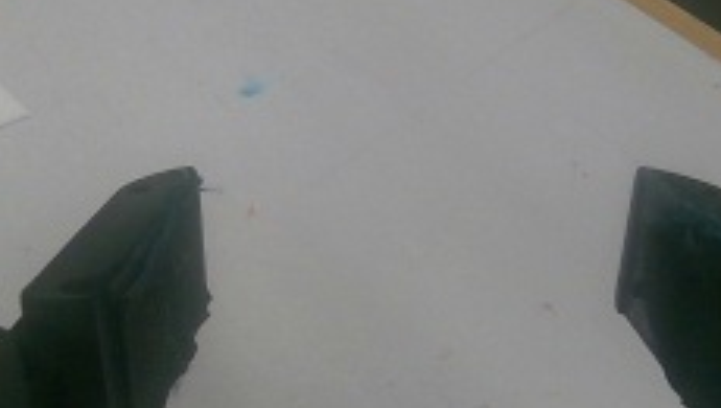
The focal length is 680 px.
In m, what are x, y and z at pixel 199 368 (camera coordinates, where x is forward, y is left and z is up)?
(0.174, 0.041, -0.042)

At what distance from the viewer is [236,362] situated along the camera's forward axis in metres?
0.18

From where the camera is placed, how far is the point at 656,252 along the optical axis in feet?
0.30

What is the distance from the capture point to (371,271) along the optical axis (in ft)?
0.70

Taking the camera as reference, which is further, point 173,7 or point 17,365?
point 173,7

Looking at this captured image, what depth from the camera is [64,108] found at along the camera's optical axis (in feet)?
0.71

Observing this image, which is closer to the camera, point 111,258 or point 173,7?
point 111,258

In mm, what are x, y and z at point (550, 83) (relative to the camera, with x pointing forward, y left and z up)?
(325, -91, 58)

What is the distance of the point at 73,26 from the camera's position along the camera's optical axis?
0.25 metres

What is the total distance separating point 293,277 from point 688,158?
0.21 meters

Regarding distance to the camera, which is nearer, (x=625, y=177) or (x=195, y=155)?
(x=195, y=155)

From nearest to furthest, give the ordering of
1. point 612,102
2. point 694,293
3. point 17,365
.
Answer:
point 17,365 → point 694,293 → point 612,102

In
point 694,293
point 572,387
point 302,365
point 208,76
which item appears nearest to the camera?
point 694,293

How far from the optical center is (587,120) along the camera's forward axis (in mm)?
312

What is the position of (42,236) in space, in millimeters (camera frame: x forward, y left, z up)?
(185, 86, -9)

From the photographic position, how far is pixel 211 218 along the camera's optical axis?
207mm

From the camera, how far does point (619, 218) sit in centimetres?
27.2

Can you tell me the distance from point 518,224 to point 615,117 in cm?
10.6

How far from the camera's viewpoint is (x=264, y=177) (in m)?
0.23

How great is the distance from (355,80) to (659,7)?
0.976 feet

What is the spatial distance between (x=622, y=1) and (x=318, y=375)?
13.22 inches

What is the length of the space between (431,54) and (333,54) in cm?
5.0

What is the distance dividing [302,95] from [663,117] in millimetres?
187
